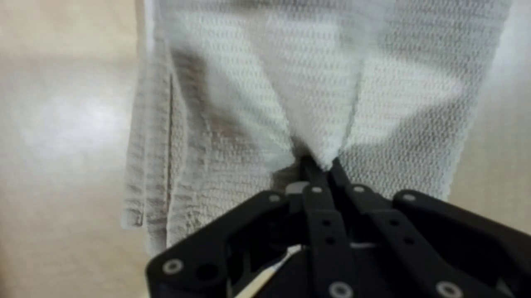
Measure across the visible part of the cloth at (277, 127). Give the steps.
Physical size ≈ 17.5 cm
Edge pixels: (131, 127), (467, 127)
Apparent size = 467 - 131 = 336 px
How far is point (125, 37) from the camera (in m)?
0.16
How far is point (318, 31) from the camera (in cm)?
13.7
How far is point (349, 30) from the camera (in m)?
0.14
